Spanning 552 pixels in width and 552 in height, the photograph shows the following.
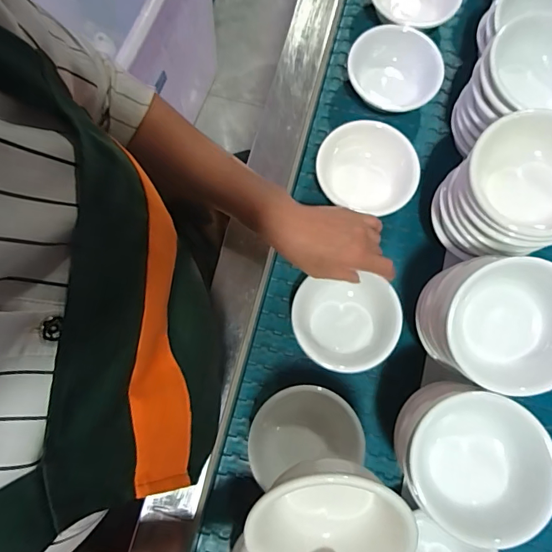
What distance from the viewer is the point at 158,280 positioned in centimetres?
27.0

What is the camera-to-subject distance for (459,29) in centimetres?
56.5

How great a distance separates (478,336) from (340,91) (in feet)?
1.133

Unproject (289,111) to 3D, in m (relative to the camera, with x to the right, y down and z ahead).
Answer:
(0.016, -0.192, 0.509)

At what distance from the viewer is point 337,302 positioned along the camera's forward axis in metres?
0.492

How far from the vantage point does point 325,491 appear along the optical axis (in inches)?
12.78

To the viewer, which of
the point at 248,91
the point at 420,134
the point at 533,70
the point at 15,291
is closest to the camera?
the point at 15,291

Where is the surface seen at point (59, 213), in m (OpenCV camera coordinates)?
(-0.102, -0.029, 0.205)

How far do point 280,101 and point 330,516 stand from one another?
42.7 centimetres

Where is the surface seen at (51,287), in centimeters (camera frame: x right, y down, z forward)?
(-10.9, 0.6, 21.2)

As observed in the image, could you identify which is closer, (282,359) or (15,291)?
(15,291)

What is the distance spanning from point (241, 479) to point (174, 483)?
190 millimetres

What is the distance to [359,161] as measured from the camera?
51.6cm

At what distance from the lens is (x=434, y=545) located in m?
0.435

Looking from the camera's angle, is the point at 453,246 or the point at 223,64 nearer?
the point at 453,246

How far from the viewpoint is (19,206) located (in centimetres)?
19.1

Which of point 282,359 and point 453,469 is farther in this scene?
point 282,359

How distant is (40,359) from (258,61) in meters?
1.480

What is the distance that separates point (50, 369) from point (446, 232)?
395 mm

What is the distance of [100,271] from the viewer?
22.5cm

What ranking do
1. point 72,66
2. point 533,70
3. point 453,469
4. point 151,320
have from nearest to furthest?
1. point 151,320
2. point 72,66
3. point 453,469
4. point 533,70

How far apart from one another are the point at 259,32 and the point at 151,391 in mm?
1553

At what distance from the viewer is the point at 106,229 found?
0.735 feet
